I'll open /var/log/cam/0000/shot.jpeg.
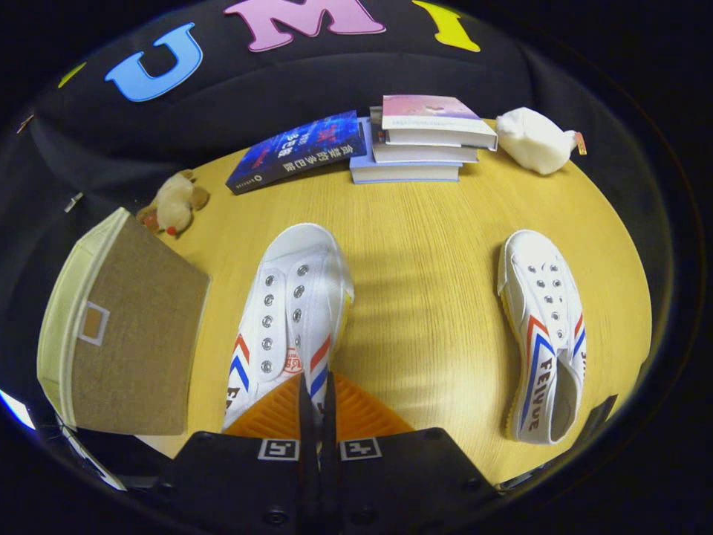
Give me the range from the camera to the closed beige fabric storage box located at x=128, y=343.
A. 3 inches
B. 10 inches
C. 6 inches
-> C. 6 inches
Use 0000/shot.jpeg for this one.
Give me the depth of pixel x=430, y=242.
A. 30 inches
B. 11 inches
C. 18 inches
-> B. 11 inches
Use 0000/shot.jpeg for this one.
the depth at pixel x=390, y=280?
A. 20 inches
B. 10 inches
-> B. 10 inches
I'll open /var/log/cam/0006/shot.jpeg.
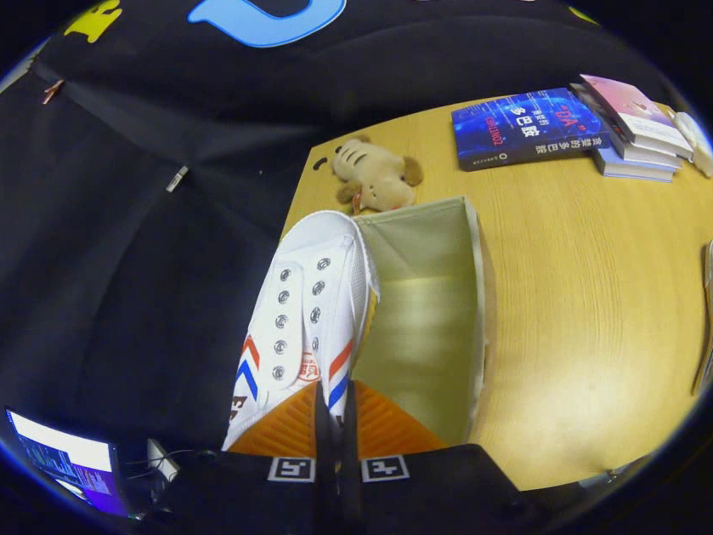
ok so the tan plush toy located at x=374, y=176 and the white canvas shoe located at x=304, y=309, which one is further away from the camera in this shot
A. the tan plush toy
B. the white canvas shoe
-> A. the tan plush toy
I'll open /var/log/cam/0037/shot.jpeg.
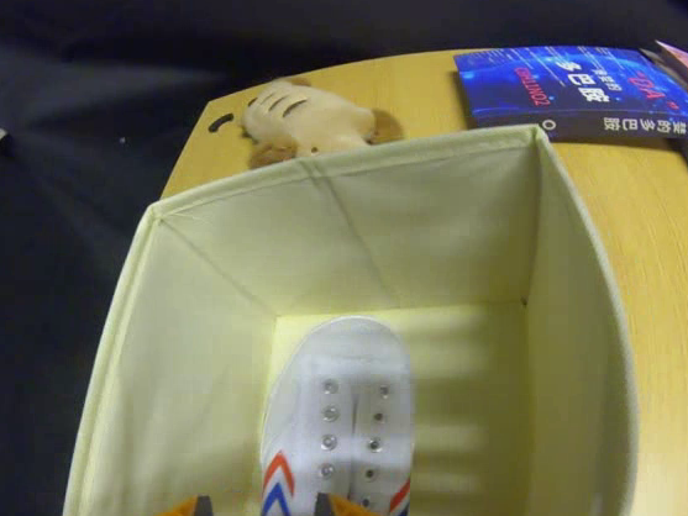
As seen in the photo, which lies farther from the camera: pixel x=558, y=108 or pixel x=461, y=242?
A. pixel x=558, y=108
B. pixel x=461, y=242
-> A. pixel x=558, y=108
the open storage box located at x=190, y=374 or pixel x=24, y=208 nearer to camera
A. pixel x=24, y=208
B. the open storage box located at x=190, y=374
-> B. the open storage box located at x=190, y=374
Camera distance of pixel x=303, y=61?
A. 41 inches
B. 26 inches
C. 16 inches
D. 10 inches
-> B. 26 inches
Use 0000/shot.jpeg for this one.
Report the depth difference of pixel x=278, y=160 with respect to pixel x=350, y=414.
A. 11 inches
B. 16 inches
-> A. 11 inches
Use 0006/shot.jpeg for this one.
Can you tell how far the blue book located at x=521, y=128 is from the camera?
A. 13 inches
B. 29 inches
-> A. 13 inches
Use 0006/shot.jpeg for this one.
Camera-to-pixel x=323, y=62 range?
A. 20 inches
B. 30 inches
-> A. 20 inches
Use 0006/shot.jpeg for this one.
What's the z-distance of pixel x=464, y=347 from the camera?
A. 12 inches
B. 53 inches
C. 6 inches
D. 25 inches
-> A. 12 inches
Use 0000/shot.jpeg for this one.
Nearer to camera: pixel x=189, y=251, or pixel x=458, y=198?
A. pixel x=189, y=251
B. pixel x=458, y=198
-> B. pixel x=458, y=198
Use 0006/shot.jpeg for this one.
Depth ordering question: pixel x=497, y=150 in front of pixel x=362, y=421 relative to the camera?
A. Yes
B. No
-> B. No
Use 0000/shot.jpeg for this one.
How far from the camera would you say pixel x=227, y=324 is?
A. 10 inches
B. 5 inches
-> A. 10 inches
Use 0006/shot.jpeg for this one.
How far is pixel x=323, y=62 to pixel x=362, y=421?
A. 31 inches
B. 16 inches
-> A. 31 inches
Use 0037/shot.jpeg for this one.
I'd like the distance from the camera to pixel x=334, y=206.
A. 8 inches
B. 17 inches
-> A. 8 inches
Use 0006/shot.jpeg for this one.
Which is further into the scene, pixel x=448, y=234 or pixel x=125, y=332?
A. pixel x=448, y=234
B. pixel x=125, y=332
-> B. pixel x=125, y=332
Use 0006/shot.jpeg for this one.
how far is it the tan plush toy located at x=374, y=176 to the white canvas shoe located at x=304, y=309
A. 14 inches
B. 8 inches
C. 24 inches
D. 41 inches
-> A. 14 inches
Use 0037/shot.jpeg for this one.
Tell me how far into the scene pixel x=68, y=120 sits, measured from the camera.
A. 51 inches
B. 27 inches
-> B. 27 inches
